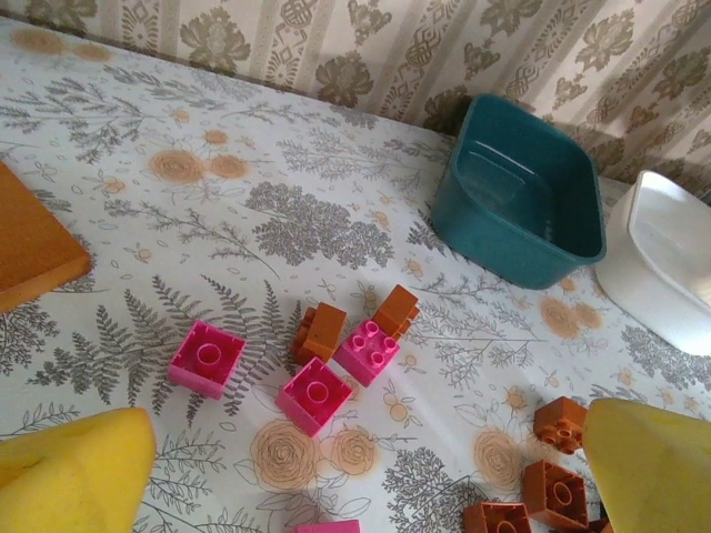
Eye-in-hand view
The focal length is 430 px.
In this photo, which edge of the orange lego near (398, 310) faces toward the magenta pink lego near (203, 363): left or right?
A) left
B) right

A)

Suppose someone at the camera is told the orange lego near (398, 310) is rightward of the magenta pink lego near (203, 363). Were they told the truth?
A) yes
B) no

A)

